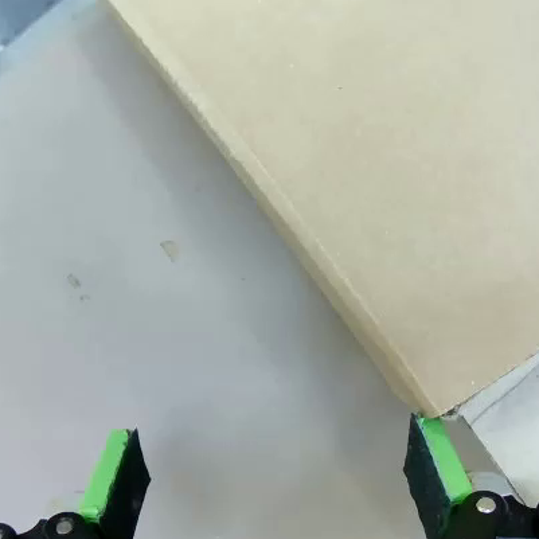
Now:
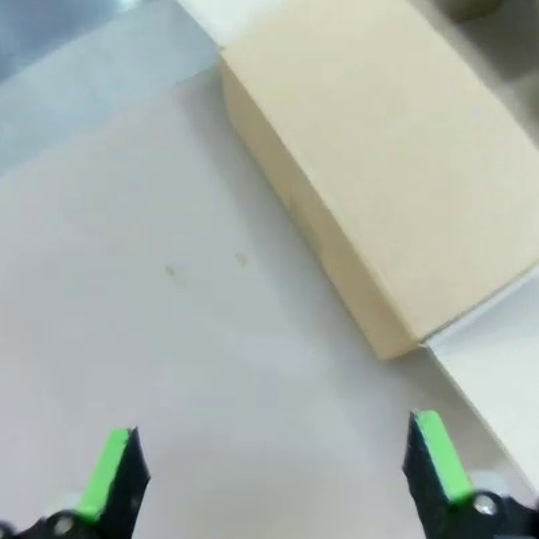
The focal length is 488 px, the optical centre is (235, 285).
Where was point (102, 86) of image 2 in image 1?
hidden
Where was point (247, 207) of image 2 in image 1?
[172, 175]
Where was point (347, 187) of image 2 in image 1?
[270, 122]
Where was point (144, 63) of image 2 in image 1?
hidden
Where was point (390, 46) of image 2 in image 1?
out of view
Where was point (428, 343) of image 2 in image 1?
[458, 414]
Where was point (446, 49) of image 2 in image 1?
out of view
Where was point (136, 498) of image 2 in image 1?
on the gripper
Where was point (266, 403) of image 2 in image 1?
[223, 470]
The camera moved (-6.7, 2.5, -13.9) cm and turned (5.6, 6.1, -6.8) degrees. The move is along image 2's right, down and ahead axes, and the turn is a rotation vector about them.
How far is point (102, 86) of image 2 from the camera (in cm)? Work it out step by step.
Match in image 1: hidden, so can't triangulate
Estimated depth ≈ 146.7 cm
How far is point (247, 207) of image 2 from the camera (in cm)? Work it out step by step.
Match in image 1: (172, 175)
Lens distortion: small
Corrected for the turn = (172, 175) rotated by (-5.6, -6.1, 6.8) degrees = (131, 213)
Parallax in x = 131 − 247 = -116 px
Pixels from centre = 131 − 235 = -104 px
Depth = (focal length × move right − pixels from centre × move ahead) ÷ parallax = (488 × (-6.7) − (-104) × (-13.9)) ÷ (-116) = (-3269.6 − 1445.6) ÷ (-116) = -4715.2 ÷ (-116) = 40.6 cm
